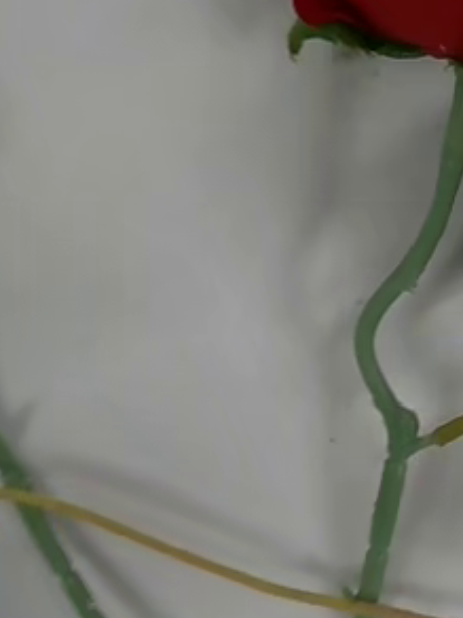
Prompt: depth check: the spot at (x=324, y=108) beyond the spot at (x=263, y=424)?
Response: No.

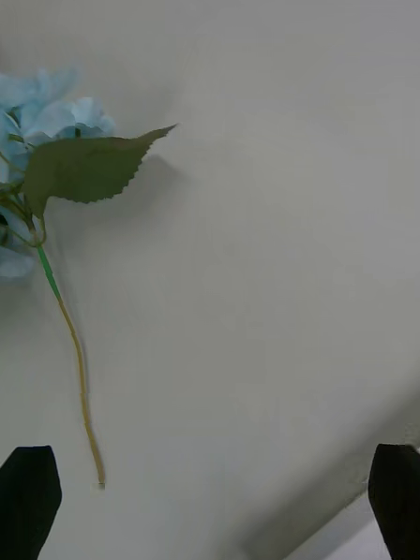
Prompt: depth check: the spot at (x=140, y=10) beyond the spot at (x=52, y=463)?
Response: Yes.

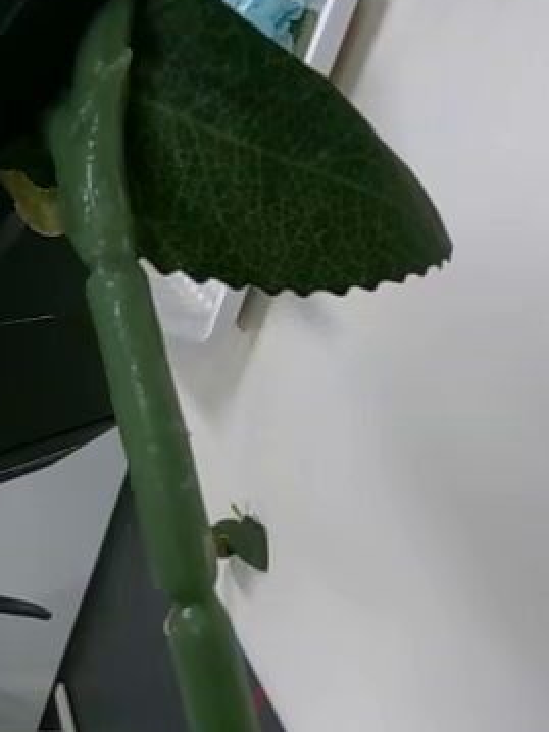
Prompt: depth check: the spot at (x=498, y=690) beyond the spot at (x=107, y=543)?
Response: No.

